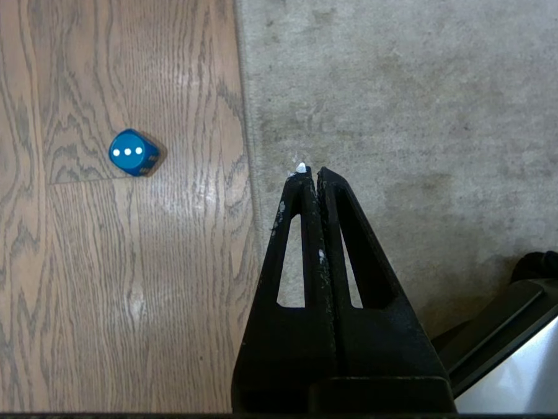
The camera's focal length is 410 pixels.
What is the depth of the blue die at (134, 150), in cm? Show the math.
True size ≈ 5.0 cm
Edges: (121, 168), (144, 138)
Size in the image = √((144 - 121)² + (168 - 138)²) = 38 px
Distance from the camera = focal length · true size / size in the image = 410 · 5.0 / 38 = 53.9 cm
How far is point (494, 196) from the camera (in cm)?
55.9
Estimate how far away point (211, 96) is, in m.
0.568
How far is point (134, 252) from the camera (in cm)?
57.1
